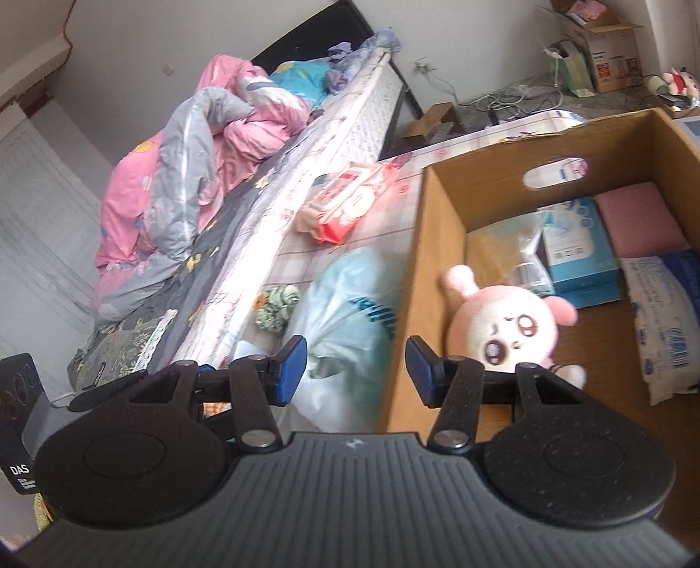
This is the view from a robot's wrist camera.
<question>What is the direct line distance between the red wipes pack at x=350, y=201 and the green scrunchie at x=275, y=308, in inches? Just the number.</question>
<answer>8.7</answer>
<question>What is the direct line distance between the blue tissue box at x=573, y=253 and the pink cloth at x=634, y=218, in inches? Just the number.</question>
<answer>3.4</answer>
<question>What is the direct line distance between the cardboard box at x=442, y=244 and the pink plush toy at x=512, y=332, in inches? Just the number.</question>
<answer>4.8</answer>
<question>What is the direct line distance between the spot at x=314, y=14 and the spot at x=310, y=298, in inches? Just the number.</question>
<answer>75.9</answer>
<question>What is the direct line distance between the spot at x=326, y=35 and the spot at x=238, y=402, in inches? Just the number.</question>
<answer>79.3</answer>
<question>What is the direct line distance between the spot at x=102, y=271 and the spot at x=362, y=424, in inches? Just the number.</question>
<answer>61.8</answer>
